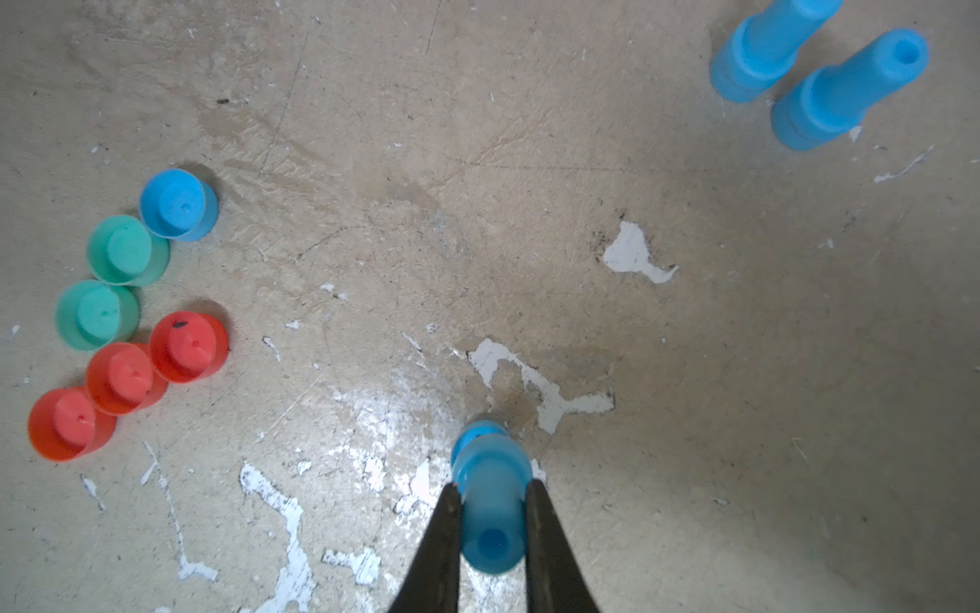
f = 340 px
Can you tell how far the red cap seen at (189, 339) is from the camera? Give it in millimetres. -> 141
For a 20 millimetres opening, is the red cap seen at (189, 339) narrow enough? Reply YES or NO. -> NO.
